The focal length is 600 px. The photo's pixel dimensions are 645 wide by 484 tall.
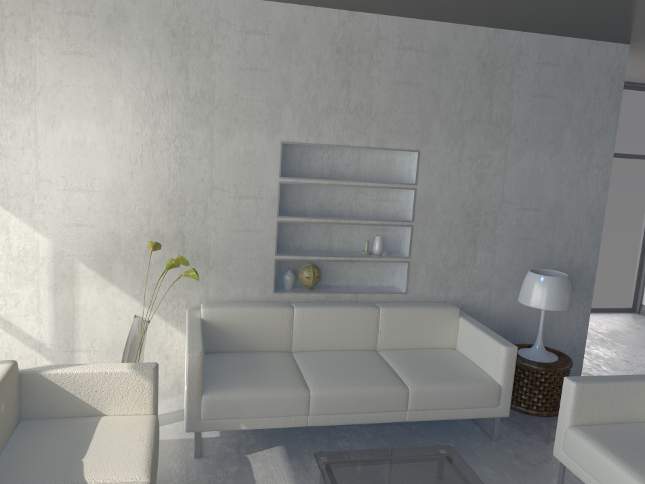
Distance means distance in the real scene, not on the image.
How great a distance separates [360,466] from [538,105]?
273cm

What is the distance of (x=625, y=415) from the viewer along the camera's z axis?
3072 millimetres

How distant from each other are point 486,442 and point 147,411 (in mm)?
1969

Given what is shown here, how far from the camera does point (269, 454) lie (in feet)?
10.7

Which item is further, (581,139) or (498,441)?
(581,139)

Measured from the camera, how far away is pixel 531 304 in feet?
12.9

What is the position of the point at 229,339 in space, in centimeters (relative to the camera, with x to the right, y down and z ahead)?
(-57, 60, 370)

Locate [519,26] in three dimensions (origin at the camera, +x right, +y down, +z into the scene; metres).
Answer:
(1.27, -1.39, 3.87)

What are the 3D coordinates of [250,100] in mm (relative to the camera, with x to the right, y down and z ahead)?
(-444, -869, 3710)

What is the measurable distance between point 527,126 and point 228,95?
2044mm

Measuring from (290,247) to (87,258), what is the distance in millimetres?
1303

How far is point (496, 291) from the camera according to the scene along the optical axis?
14.2ft

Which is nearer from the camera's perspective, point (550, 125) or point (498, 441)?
point (498, 441)

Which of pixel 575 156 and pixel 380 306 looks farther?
pixel 575 156

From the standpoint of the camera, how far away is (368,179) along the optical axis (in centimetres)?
419

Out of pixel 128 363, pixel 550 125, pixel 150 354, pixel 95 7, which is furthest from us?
pixel 550 125

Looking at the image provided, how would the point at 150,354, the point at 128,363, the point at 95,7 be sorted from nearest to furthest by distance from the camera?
the point at 128,363 → the point at 95,7 → the point at 150,354

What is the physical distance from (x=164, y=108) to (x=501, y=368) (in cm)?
252

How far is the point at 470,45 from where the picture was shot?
3.95 meters

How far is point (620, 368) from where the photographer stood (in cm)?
495

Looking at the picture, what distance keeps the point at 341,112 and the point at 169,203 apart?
1.23 meters

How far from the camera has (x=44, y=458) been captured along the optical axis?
7.87 ft

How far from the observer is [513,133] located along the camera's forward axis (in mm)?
4128
